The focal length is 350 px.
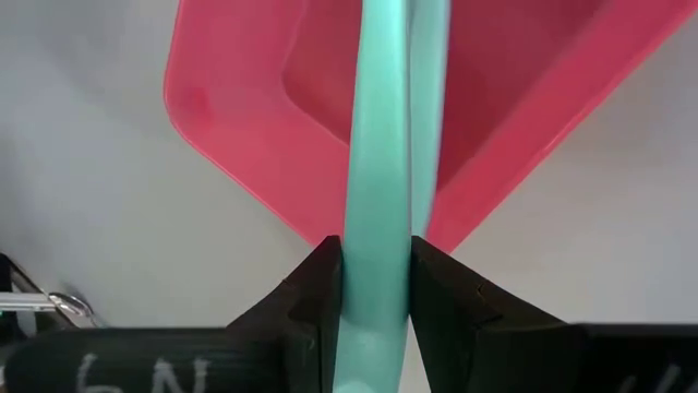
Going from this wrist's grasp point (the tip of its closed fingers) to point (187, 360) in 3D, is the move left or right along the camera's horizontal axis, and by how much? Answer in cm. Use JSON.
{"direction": "left", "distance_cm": 2.6}

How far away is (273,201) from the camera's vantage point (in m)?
0.149

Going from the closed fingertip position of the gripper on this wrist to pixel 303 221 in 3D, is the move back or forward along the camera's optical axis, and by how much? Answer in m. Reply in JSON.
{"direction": "forward", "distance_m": 0.038}

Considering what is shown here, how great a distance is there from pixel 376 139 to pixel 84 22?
0.286 metres

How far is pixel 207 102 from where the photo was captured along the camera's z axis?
15.6cm

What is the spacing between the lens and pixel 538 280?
0.180 m

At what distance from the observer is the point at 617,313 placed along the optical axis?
6.63 inches

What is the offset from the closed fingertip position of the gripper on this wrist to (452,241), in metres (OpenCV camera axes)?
(0.025, -0.002, 0.010)

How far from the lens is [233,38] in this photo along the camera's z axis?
0.148m

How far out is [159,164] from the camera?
28.4cm

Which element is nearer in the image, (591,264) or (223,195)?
(591,264)

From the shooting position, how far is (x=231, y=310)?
0.316 metres

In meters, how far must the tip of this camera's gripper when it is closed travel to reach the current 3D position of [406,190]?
0.025

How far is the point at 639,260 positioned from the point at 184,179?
287mm

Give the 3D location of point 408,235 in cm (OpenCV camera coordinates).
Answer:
(1.6, 1.1, 9.3)

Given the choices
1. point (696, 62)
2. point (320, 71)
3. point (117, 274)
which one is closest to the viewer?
point (696, 62)

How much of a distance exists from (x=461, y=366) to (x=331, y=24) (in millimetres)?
161

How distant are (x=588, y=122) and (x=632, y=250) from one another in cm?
6.2

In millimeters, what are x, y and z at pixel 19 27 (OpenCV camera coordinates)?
(-282, -141, 301)

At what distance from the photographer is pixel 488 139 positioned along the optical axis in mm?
161

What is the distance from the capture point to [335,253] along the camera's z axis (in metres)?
0.090

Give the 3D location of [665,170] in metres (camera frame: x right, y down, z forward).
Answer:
(0.127, -0.009, 0.139)

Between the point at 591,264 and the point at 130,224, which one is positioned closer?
the point at 591,264

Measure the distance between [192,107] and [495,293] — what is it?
138 millimetres

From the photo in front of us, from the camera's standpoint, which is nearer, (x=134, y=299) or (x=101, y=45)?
(x=101, y=45)

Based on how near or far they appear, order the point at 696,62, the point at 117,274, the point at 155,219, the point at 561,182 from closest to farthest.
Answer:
the point at 696,62, the point at 561,182, the point at 155,219, the point at 117,274

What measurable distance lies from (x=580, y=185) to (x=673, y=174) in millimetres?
31
